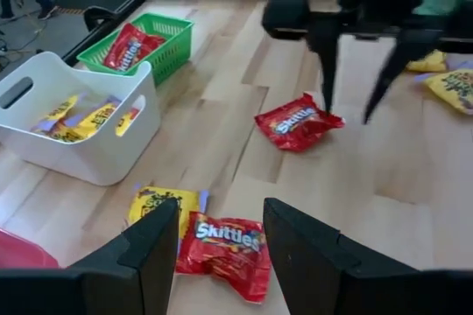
Q1. Suppose the red packet at column 297, row 122 stays put and the yellow Sour Patch packet at column 432, row 64 gets nudged away from it. Seen from the camera, does the yellow Sour Patch packet at column 432, row 64 slide left or right?
Options: left | right
A1. right

Q2. To keep a tool well away from the yellow Sour Patch packet at column 432, row 64, on which side of the red packet at column 297, row 122 should it wait, right or left in the image?
Options: right | left
A2. left

Q3. If pixels are streamed from the bottom row upward, does the yellow Sour Patch packet at column 432, row 64 arrive before the red packet at column 297, row 122?
Options: yes | no
A3. no

